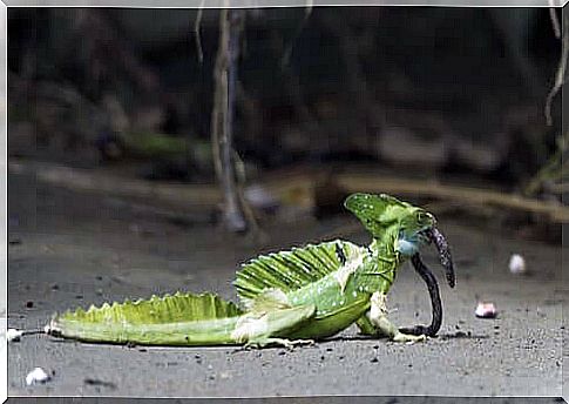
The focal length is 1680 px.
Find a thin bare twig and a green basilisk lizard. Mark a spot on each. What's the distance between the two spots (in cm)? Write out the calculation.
Thin bare twig: at (557, 75), depth ≈ 229.4 cm
Green basilisk lizard: at (288, 293), depth ≈ 187.0 cm
Difference across the image ≈ 46.0 cm
Depth difference = 229.4 − 187.0 = 42.4 cm
Distance = √(difference across the image² + depth difference²) = √(46.0² + 42.4²) = 62.6 cm
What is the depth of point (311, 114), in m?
3.29
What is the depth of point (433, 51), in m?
3.36
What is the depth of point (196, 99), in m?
3.26
